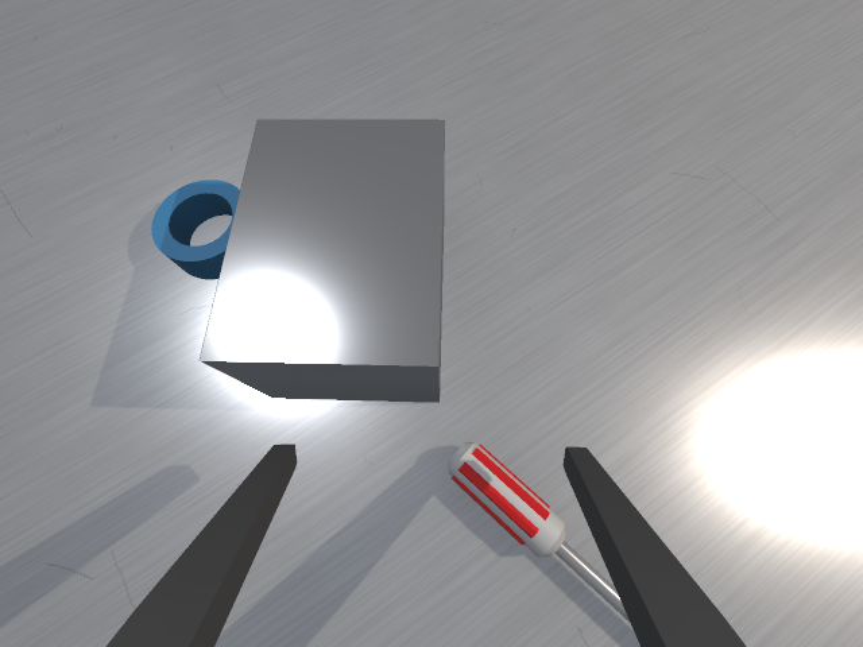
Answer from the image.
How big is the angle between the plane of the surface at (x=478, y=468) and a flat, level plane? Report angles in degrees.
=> 7°
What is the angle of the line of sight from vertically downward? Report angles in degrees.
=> 21°
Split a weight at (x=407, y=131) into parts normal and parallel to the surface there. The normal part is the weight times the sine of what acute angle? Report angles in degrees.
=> 90°
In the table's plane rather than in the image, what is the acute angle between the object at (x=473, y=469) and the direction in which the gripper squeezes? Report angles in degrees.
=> 42°
